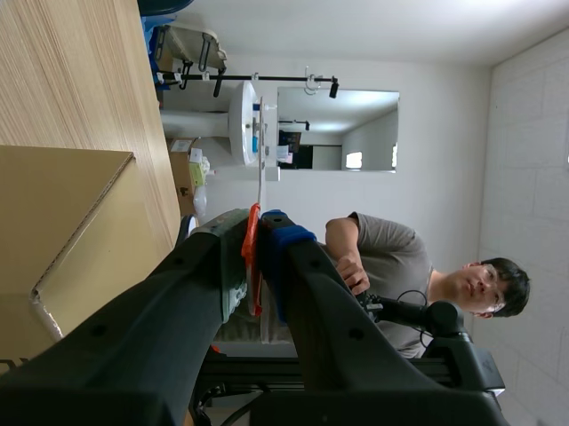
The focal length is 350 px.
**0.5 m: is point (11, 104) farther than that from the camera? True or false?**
false

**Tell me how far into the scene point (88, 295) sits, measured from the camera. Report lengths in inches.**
Roughly 5.8 in from the viewpoint.

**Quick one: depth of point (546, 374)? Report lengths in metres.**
Around 1.917 m.

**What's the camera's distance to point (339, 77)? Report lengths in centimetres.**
Somewhere near 235.8 cm.

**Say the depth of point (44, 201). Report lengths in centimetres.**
14.8 cm.

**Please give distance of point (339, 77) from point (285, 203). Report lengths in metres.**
They're about 0.937 m apart.

